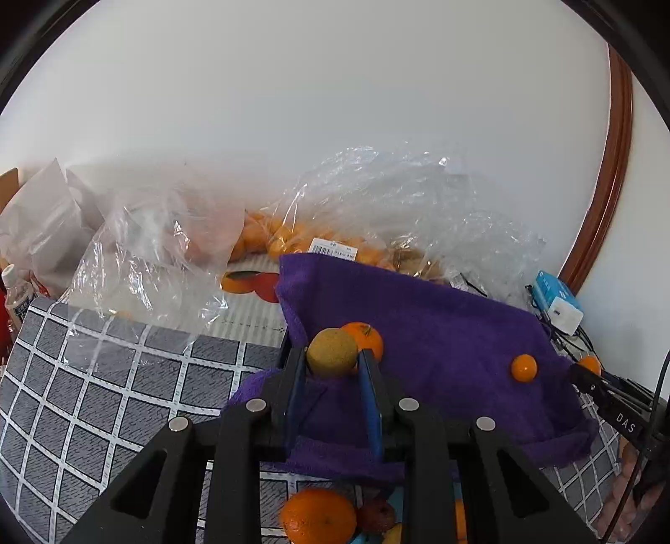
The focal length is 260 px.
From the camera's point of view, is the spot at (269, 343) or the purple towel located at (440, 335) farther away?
The purple towel located at (440, 335) is more distant.
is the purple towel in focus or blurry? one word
Focused
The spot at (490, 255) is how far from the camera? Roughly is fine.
Looks like 355 mm.
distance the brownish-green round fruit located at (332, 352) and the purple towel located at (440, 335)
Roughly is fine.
193 mm or so.
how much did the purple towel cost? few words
Can't tell from the photo
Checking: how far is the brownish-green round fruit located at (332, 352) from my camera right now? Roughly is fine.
It's about 112 mm away.
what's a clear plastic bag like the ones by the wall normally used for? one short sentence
It's used for holding and carrying items such as groceries.
